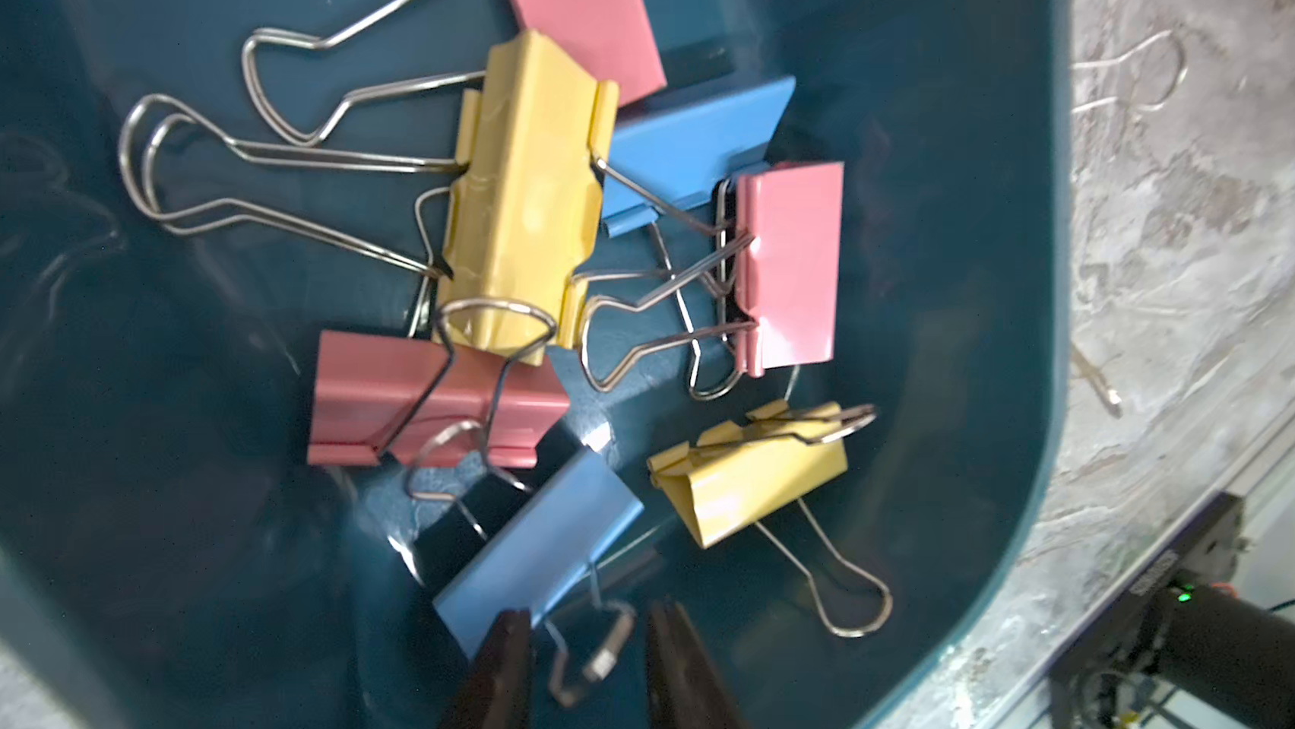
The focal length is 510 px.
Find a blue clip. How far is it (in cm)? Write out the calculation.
Position in the image: (579, 512)
Endpoints: (503, 527), (568, 590)
Span in pixels = √((568 - 503)² + (590 - 527)²) = 91 px
Actual span ≈ 2.1 cm
Distance from the camera = focal length × actual span / span in pixels = 510 × 2.1 / 91 = 11.8 cm
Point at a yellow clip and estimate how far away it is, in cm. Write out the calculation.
Position in the image: (538, 120)
Endpoints: (469, 165), (600, 184)
Span in pixels = √((600 - 469)² + (184 - 165)²) = 132 px
Actual span ≈ 2.4 cm
Distance from the camera = focal length × actual span / span in pixels = 510 × 2.4 / 132 = 9.3 cm
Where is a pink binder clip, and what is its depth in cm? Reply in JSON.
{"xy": [781, 246], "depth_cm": 12.8}
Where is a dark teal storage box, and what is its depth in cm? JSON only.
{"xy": [93, 354], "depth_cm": 7.2}
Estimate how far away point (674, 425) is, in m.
0.148
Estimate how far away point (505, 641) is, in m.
0.080
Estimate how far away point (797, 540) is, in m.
0.149
